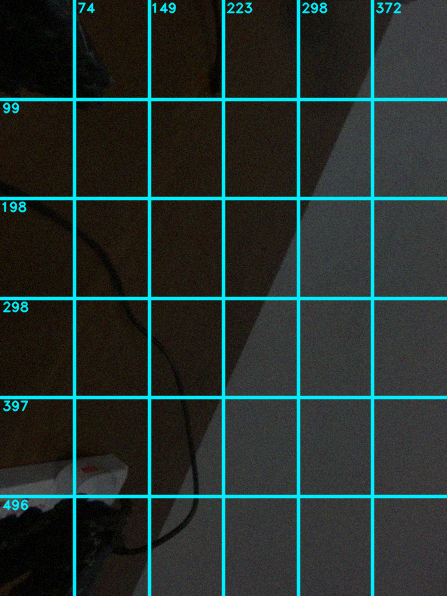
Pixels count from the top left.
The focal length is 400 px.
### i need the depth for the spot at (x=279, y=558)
~535 millimeters.

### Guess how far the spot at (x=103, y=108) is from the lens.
~282 millimeters.

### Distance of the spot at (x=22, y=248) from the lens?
~267 millimeters.

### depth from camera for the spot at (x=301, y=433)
~563 millimeters.

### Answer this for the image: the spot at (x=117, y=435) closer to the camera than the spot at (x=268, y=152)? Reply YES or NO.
YES.

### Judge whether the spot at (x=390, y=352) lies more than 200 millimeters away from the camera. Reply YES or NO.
YES.

